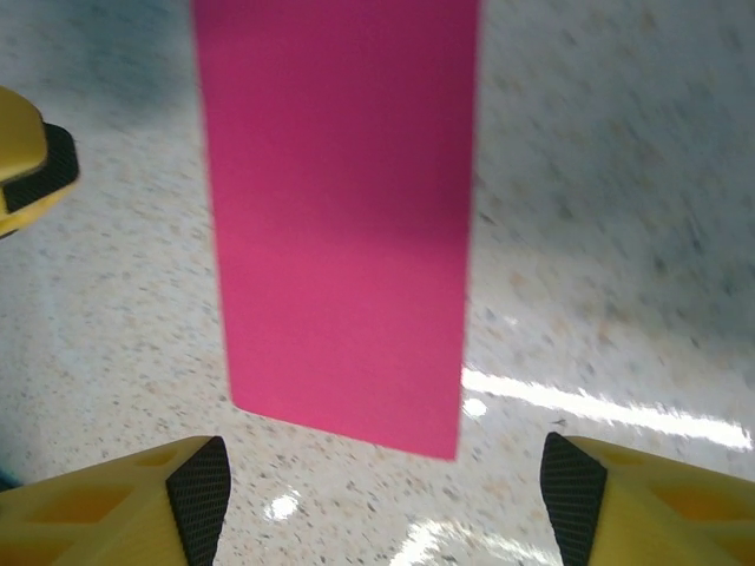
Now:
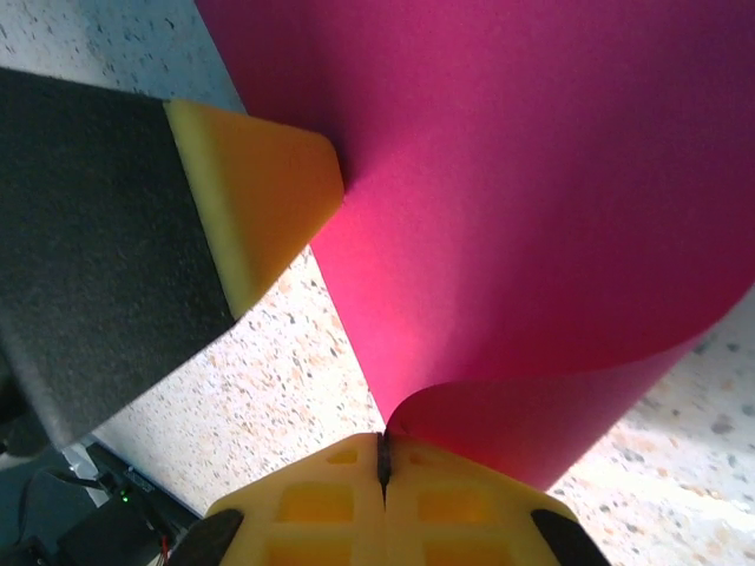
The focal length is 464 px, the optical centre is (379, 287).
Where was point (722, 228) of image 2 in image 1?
[447, 191]
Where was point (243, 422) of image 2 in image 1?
[147, 382]
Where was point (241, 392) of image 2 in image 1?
[152, 349]
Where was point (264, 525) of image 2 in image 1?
on the gripper
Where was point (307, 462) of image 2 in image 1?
on the gripper
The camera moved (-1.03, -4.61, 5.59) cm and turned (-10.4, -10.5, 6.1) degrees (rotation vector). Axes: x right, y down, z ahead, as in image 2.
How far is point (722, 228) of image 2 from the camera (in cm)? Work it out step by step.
Match in image 1: (447, 191)
Lens distortion: small
Without the rotation = (447, 191) rotated by (10.4, 10.5, -6.1) degrees = (528, 80)
Parallax in x = 528 - 722 = -194 px
Pixels from centre = 528 - 379 = 149 px
Depth = (focal length * move right - pixels from centre * move ahead) / parallax = (464 * (-1.03) - 149 * 5.59) / (-194) = (-477.92 - 832.91) / (-194) = -1310.83 / (-194) = 6.8 cm
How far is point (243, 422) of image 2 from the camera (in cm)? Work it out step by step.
Match in image 1: (147, 382)
Lens distortion: small
Without the rotation = (147, 382) rotated by (10.4, 10.5, -6.1) degrees = (255, 311)
Parallax in y = 311 - 422 = -111 px
Pixels from centre = 311 - 287 = 24 px
Depth = (focal length * move down - pixels from centre * move ahead) / parallax = (464 * (-4.61) - 24 * 5.59) / (-111) = (-2139.04 - 134.16) / (-111) = -2273.2 / (-111) = 20.5 cm
